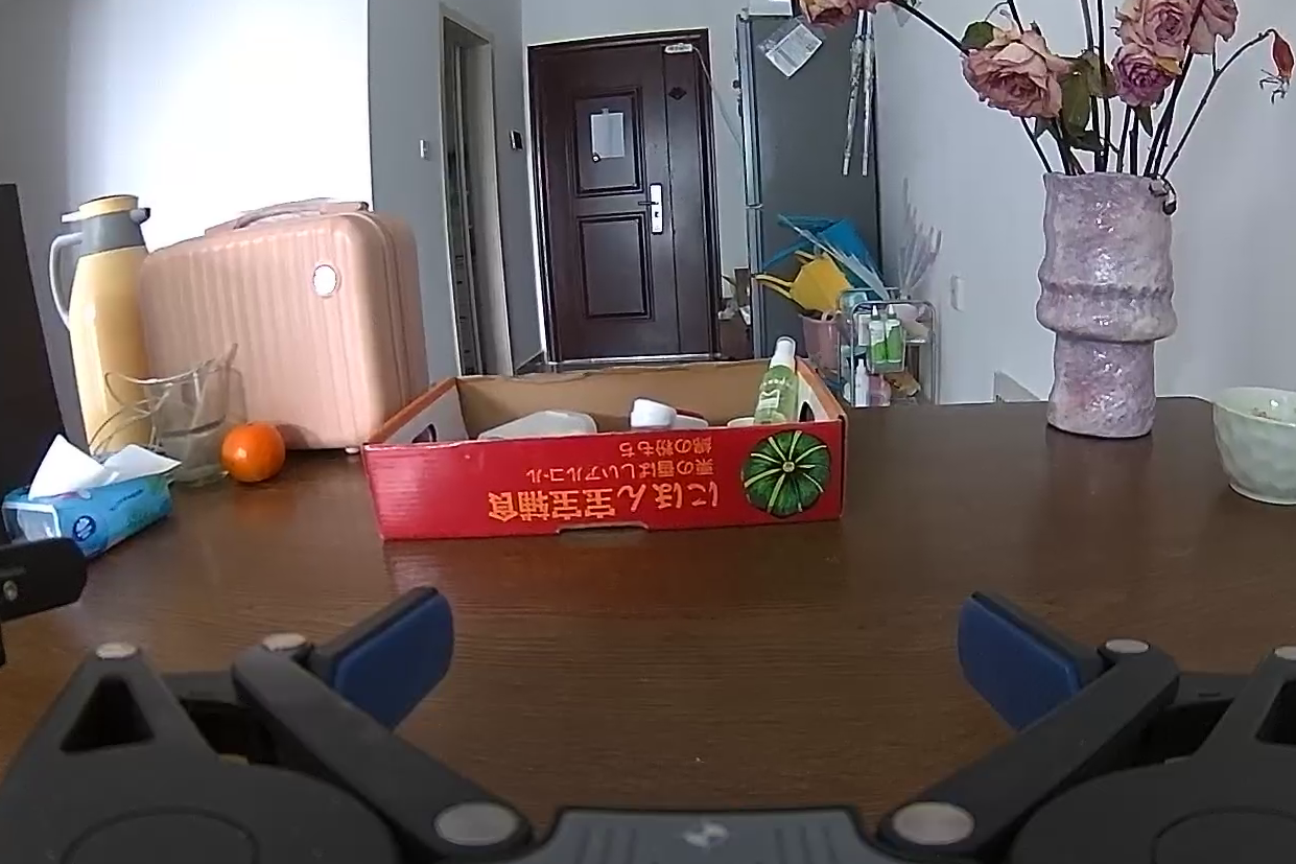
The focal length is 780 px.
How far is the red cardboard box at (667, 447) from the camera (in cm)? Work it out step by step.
True span ~ 32.1 cm
Edge pixels: (364, 461), (843, 439)
Apparent span = sqrt((843 - 364)**2 + (461 - 439)**2) = 480 px
Distance from the camera = focal length * true span / apparent span = 780 * 32.1 / 480 = 52.2 cm
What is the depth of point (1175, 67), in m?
0.48
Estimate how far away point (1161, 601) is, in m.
0.37
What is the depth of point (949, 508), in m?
0.52
